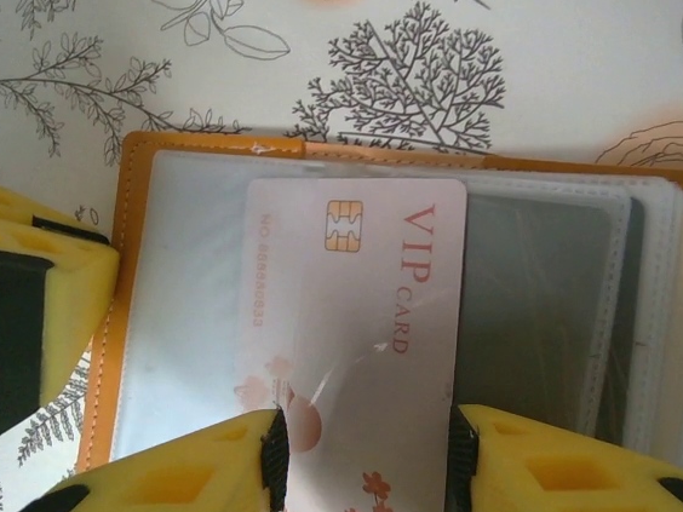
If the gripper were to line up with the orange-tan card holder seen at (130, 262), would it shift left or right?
left
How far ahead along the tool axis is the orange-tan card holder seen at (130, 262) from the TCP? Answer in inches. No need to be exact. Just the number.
2
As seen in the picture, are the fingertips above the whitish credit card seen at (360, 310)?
no
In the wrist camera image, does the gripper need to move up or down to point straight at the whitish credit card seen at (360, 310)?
up
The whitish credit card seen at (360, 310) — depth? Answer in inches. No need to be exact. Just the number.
4
